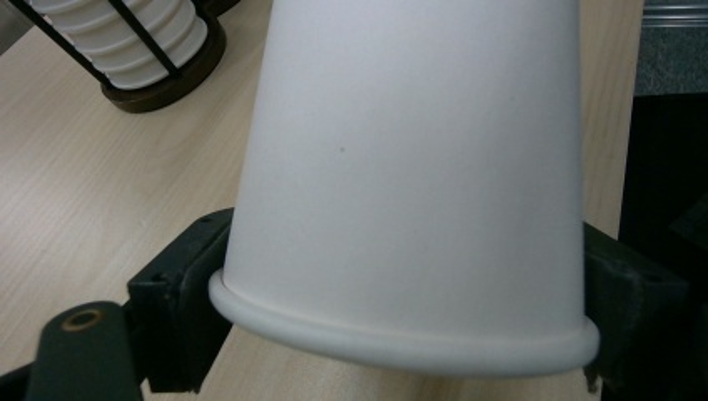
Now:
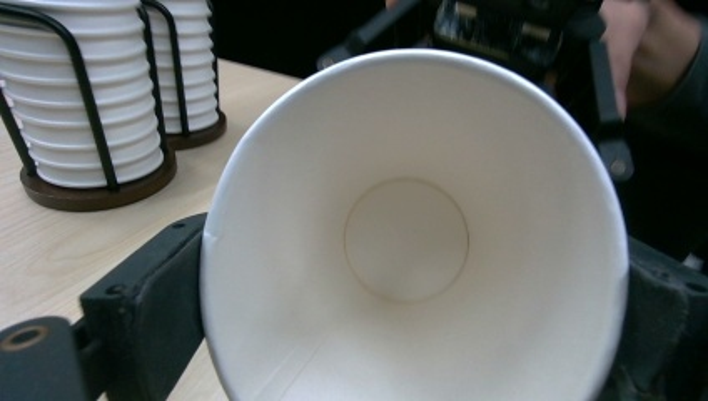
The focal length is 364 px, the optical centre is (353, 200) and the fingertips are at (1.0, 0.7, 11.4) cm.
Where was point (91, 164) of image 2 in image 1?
[144, 57]
